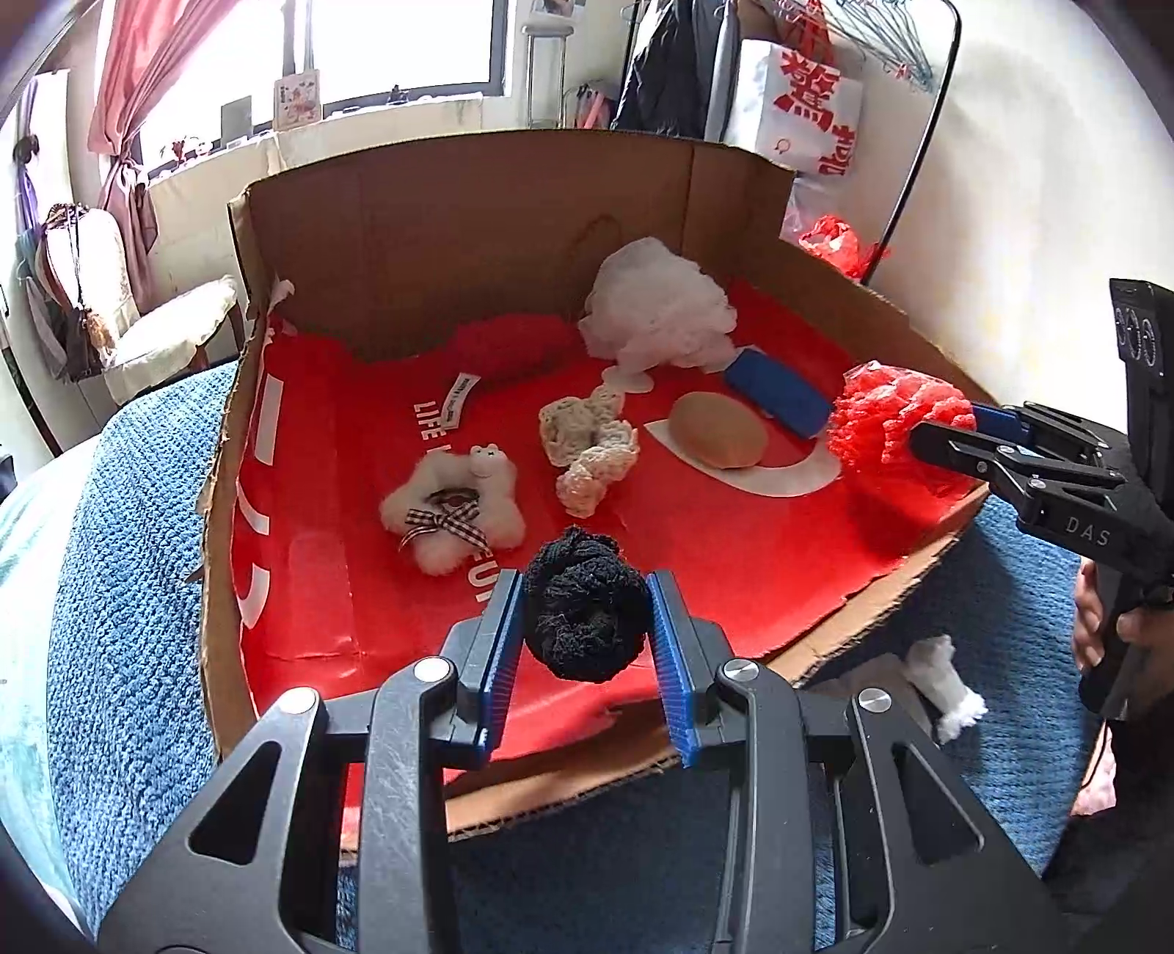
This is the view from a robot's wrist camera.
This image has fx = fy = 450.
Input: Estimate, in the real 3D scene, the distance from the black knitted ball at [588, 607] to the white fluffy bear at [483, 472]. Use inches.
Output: about 3.8 in
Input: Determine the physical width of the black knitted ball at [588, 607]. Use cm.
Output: about 3.4 cm
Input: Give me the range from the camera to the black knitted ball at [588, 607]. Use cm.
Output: about 10.8 cm
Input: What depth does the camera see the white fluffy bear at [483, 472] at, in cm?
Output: about 18.7 cm
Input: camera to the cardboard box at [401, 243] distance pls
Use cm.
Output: about 22.2 cm
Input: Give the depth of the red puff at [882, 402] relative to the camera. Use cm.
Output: about 17.3 cm
